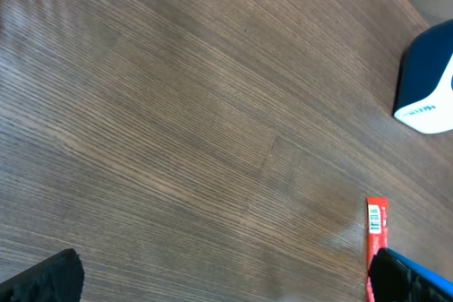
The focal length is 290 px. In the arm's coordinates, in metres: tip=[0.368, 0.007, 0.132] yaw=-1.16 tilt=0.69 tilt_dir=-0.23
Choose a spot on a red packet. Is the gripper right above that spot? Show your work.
Red packet: at (377, 202)
Spot straight below the gripper: (143, 218)
Error right in the picture ≈ 0.276 m
Error up in the picture ≈ 0.006 m
Picture right, in the arm's axes = (cos(yaw), sin(yaw)) = (cos(-1.16), sin(-1.16)) = (0.399, -0.917)
Picture up, in the arm's axes = (-sin(yaw), cos(yaw)) = (0.917, 0.399)
Move = error right · picture right + error up · picture up = 0.276 · (0.399, -0.917) + 0.006 · (0.917, 0.399) = (0.116, -0.251) m
Target = tip + move = (0.368, 0.007) + (0.116, -0.251) = (0.484, -0.244) m
Length of the move = √(0.116² + (-0.251)²) = 0.277 m
Lined up (within 0.02 m)? 0.277 ≥ 0.02, so no
